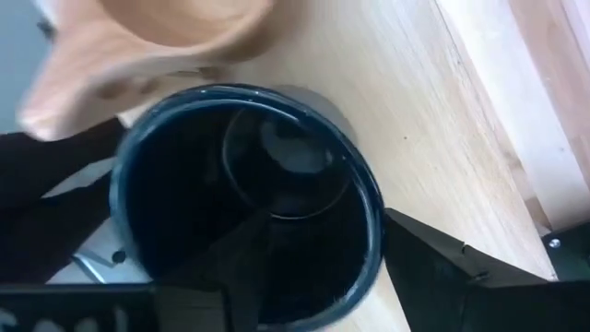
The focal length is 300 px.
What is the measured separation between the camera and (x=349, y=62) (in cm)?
16.6

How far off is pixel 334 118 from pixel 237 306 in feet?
0.442

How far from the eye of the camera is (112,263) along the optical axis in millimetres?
1411

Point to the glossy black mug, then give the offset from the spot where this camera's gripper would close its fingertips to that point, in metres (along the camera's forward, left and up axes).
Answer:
[249,184], offset (0.066, 0.038, 0.008)

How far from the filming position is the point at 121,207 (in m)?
0.112

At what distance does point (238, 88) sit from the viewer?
0.093 metres

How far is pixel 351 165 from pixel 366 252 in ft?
0.109

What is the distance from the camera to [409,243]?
8.1cm

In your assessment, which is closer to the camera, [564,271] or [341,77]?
[341,77]

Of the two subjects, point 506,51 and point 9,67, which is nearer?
point 506,51

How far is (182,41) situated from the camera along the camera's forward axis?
0.122 meters

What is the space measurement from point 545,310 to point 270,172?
0.148 meters

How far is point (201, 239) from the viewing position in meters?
0.144

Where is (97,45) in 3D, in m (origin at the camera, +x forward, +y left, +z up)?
(0.118, 0.080, 0.049)

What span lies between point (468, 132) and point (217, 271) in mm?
161

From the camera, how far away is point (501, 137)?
30.1 cm

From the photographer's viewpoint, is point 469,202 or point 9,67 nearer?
point 469,202

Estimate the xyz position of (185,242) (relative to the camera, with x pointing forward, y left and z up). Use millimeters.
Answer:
(137, 51, -34)
